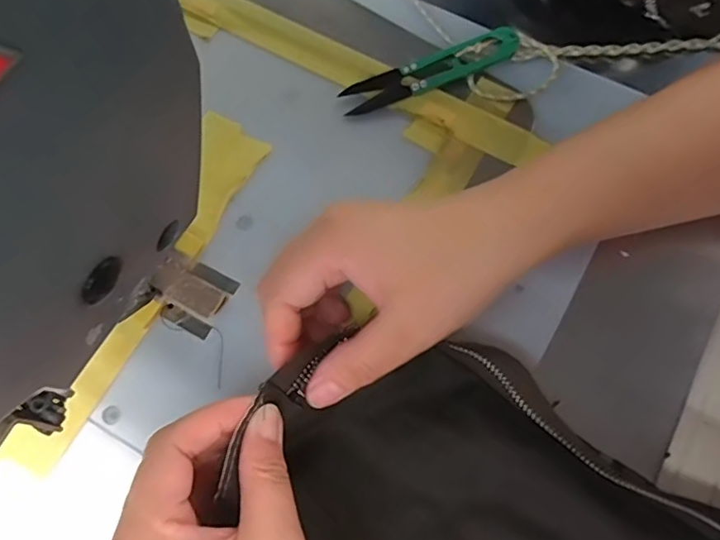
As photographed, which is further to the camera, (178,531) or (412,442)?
(412,442)

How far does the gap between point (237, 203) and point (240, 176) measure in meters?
0.016

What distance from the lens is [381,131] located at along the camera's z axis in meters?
0.315

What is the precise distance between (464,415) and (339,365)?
0.226ft

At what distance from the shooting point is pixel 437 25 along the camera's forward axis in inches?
13.38

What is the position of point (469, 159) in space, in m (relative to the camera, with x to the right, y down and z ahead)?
(0.060, -0.061, 0.308)

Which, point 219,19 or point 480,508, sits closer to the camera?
point 480,508

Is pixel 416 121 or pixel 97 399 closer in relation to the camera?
pixel 97 399

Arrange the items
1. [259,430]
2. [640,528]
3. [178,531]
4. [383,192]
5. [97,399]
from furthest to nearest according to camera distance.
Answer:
[383,192]
[97,399]
[640,528]
[259,430]
[178,531]

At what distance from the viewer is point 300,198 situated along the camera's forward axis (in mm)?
300

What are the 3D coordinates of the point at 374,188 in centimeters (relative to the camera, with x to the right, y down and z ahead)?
(0.7, -4.4, 29.9)

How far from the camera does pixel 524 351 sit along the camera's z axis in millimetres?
274

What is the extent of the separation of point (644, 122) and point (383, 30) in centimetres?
16.8

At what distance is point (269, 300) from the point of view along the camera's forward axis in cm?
23.1

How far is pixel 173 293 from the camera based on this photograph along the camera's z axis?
0.899 feet

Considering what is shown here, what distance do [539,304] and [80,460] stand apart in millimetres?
236

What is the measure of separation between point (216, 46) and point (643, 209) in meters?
0.254

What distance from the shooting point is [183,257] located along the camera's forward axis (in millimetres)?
283

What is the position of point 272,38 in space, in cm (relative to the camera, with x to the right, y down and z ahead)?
(-5.4, -14.1, 33.7)

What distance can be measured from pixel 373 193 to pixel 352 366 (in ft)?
0.370

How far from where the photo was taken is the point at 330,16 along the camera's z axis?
0.346 m

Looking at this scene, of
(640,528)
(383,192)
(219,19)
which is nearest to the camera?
(640,528)

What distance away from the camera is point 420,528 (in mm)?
240
